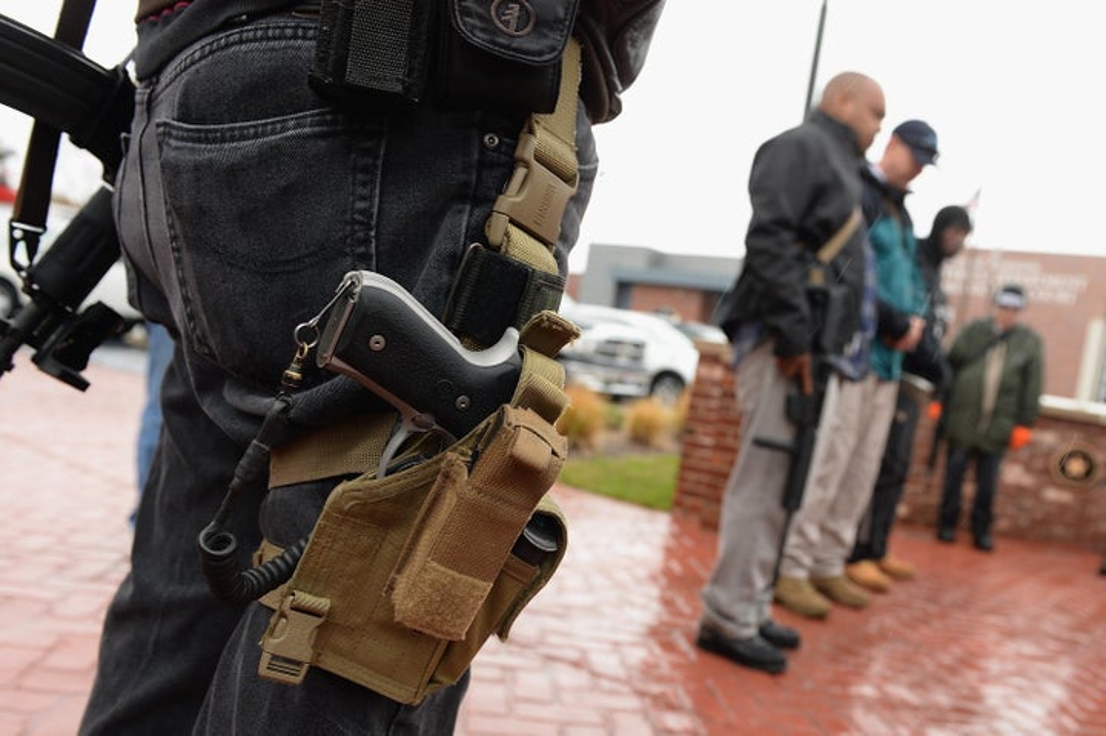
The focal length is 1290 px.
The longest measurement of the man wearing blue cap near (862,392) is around 1.86 m.
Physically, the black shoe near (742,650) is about 0.28 m in length.
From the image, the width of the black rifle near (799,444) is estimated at 0.17 m.
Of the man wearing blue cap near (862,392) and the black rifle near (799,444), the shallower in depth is the black rifle.
